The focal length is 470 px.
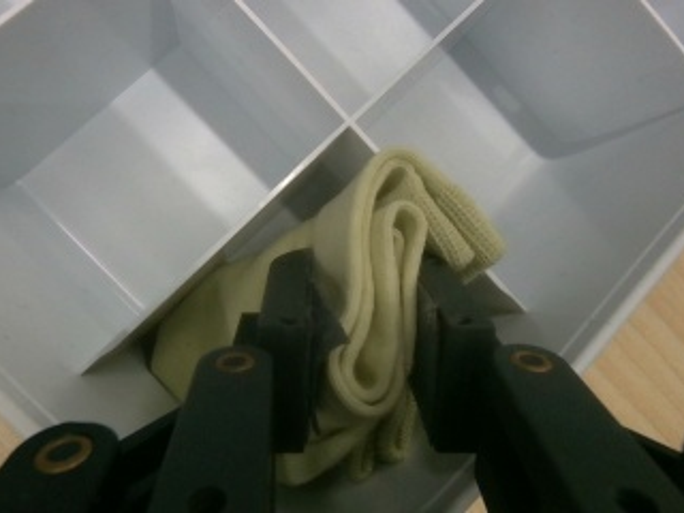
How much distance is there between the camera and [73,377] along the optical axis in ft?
0.270

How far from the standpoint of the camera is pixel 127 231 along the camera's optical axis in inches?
5.61

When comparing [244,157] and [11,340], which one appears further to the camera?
[244,157]

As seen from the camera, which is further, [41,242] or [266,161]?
[266,161]

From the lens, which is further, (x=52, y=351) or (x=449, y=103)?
(x=449, y=103)

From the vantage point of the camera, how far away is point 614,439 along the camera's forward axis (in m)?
0.054

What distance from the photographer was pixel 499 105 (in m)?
0.172

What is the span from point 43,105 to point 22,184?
3.3 centimetres

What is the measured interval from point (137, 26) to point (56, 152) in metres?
0.048

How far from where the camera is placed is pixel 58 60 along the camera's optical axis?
10.9cm

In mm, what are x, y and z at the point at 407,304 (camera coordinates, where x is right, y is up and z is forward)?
(12, -9, 86)

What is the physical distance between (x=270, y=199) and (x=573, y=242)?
79 millimetres

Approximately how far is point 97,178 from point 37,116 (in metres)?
0.026

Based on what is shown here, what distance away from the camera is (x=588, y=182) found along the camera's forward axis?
5.68 inches

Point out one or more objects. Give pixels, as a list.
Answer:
- folded cream knitted cloth (394, 281)

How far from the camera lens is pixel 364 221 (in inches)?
3.42

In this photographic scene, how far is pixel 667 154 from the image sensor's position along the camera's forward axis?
12.0 centimetres

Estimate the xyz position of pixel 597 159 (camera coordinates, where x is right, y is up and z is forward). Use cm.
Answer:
(8.0, 3.1, 15.2)
